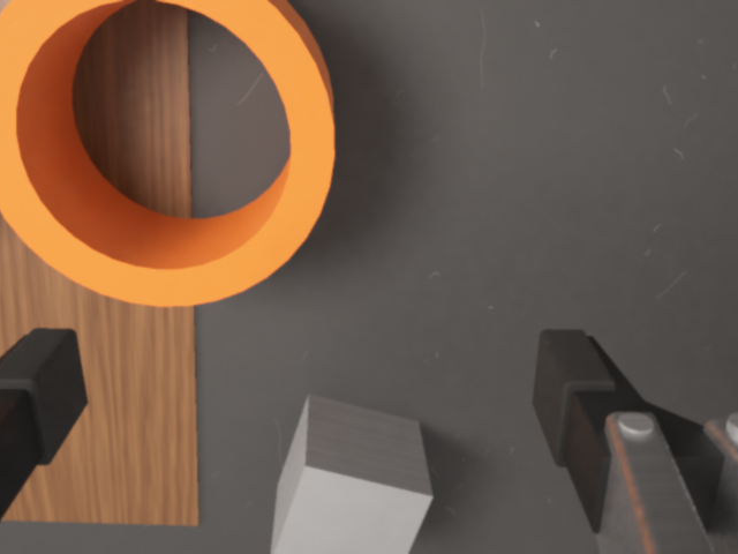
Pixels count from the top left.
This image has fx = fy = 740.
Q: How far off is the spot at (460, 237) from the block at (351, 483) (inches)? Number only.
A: 3.8
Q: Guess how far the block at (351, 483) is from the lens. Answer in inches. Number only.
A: 10.2
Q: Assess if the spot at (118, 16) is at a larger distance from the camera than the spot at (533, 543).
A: No
